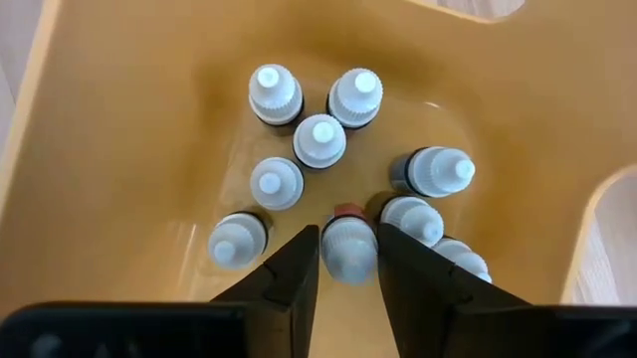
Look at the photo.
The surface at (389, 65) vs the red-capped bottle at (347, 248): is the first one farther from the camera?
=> yep
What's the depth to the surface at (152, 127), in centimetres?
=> 10 cm
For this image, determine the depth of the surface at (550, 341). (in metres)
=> 0.04 m
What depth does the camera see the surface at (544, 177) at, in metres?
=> 0.11 m
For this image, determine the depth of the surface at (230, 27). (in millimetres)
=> 108 mm
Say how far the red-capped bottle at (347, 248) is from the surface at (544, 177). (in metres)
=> 0.07 m
